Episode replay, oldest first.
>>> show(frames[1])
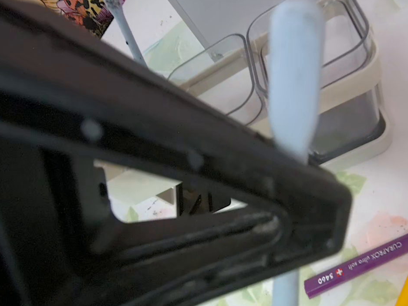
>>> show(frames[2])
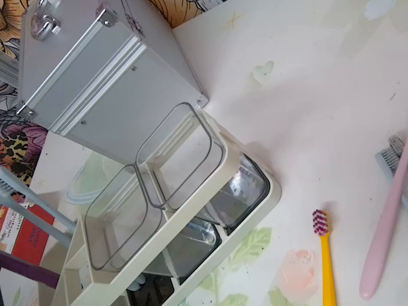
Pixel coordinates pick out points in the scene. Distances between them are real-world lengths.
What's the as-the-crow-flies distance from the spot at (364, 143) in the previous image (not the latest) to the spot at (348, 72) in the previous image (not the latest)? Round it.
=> approx. 8 cm
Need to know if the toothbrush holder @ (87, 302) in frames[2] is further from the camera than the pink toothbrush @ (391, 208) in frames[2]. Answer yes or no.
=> yes
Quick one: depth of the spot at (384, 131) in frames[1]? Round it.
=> approx. 22 cm
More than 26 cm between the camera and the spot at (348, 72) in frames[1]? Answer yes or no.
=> no
